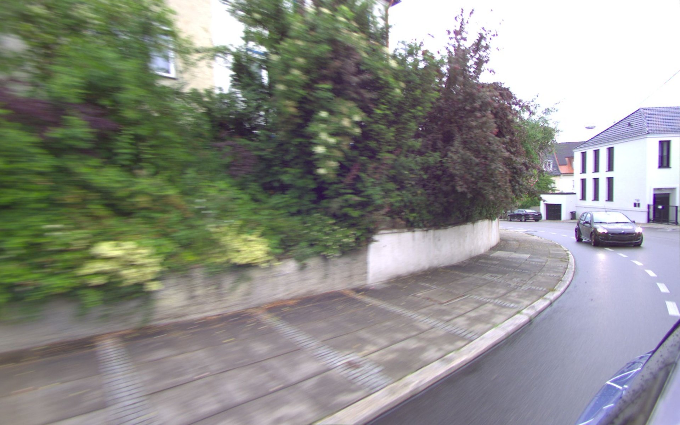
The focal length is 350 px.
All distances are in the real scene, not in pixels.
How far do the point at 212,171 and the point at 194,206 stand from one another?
1.32 metres

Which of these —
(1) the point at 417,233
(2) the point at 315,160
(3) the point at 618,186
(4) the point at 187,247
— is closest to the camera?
(4) the point at 187,247

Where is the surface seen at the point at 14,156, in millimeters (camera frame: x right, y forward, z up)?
(-2877, 3152, 449)

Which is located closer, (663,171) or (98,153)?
(98,153)

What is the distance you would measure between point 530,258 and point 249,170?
27.6 ft

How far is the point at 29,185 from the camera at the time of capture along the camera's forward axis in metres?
3.26

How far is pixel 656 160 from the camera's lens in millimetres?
30329

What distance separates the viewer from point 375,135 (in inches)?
221

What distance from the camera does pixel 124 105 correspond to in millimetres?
4429

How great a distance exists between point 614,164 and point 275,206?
1629 inches

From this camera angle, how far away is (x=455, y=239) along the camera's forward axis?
8945mm

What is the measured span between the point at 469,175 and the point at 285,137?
358 cm

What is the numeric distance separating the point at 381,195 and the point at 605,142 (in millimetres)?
40360

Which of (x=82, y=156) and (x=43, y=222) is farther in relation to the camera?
(x=82, y=156)

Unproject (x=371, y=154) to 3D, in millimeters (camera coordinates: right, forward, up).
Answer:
(617, 5972, 888)

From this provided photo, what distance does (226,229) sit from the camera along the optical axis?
4.82 m

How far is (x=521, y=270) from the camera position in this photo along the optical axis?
27.1ft

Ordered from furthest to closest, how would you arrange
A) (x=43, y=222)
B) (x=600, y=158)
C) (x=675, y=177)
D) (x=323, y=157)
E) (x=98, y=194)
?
(x=600, y=158) > (x=675, y=177) > (x=323, y=157) > (x=98, y=194) > (x=43, y=222)

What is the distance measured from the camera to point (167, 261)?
3983 millimetres

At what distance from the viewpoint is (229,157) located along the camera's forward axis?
651cm

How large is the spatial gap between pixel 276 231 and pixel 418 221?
3539 millimetres

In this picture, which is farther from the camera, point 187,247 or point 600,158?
point 600,158

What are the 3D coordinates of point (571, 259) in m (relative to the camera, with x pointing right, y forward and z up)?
(7.04, 10.50, -1.45)
